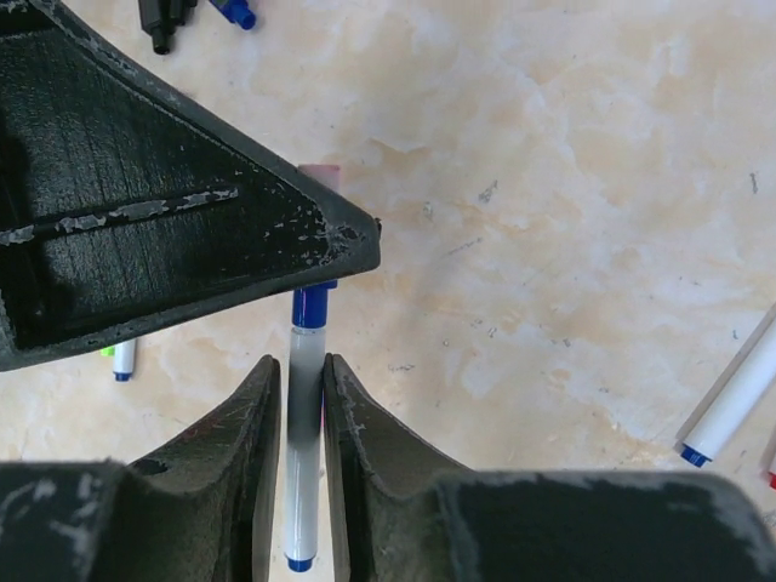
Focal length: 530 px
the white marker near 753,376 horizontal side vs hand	Right
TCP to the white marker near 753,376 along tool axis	13 mm
